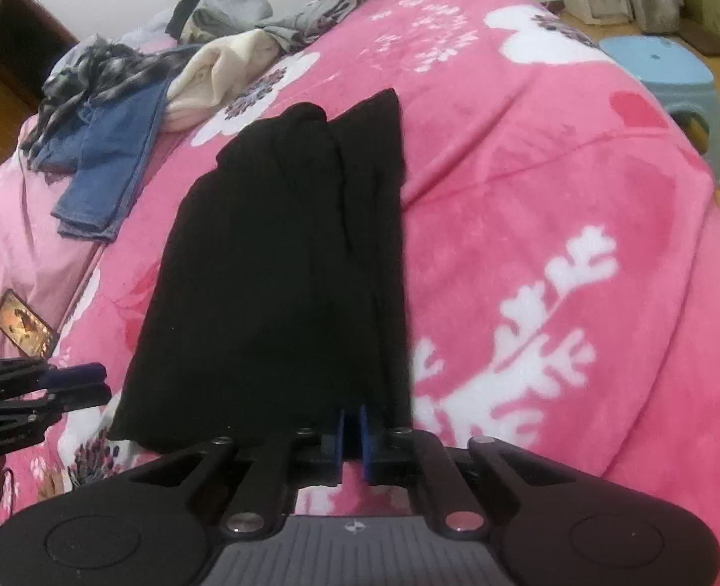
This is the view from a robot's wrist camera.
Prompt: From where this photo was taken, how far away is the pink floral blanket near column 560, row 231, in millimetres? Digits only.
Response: 150

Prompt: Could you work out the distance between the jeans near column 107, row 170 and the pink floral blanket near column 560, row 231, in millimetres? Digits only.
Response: 696

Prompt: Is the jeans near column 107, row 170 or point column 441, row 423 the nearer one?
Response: point column 441, row 423

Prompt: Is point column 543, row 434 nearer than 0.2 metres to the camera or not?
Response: yes

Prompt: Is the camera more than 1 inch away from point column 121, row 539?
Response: yes

